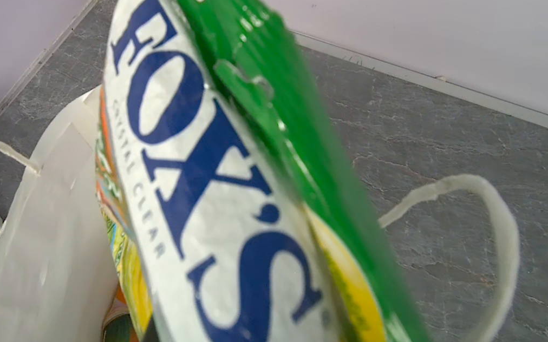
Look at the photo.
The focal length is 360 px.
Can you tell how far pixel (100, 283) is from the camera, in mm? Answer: about 304 mm
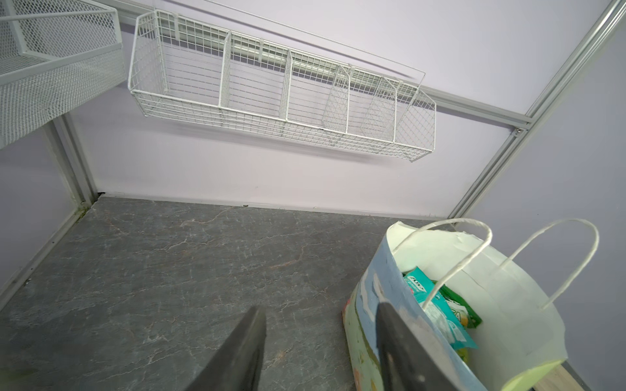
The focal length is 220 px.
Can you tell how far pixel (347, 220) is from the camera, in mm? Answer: about 709 mm
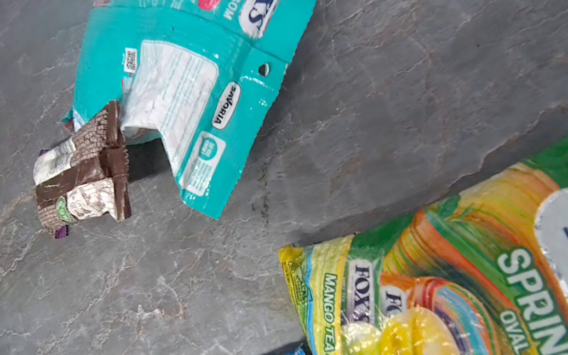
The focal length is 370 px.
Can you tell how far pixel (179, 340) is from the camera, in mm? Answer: about 220 mm
